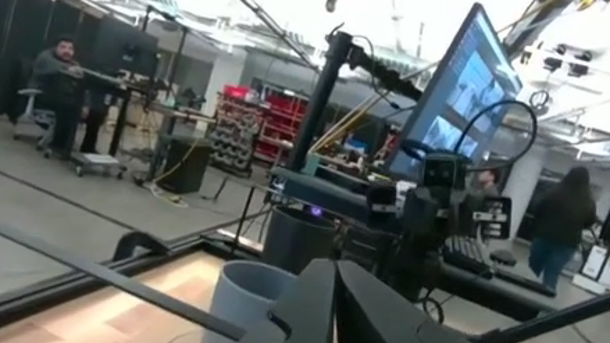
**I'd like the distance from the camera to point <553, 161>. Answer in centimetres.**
428.1 cm

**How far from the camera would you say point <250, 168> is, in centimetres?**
453.7 cm

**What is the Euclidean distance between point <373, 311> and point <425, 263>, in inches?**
23.5 in

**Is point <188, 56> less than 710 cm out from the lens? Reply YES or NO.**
YES

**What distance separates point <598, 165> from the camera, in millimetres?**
4207 mm

